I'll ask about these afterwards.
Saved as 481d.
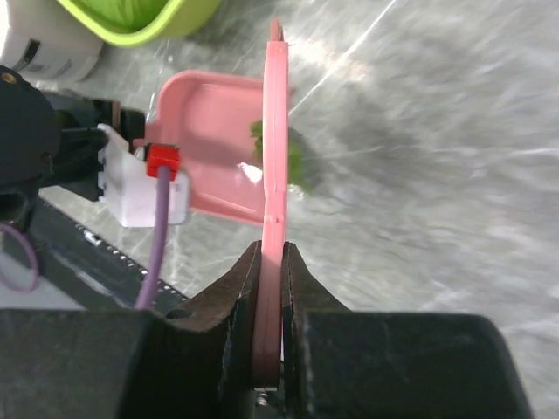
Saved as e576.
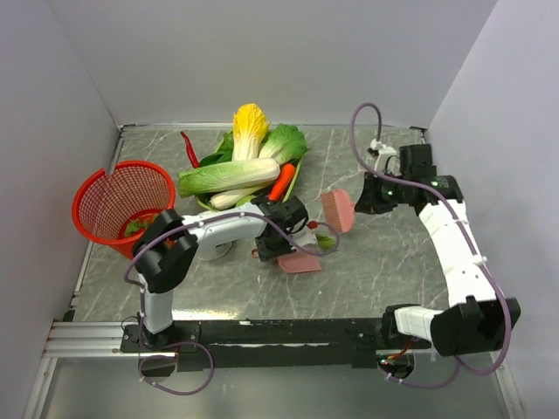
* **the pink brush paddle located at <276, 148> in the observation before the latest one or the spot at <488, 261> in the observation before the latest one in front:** the pink brush paddle located at <276, 148> in the observation before the latest one
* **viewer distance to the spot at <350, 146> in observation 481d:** 32.4 cm
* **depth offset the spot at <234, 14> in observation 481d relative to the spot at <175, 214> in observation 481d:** 9.8 cm
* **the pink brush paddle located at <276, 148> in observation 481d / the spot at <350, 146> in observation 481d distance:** 19.6 cm
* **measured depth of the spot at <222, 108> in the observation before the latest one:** 35.9 cm
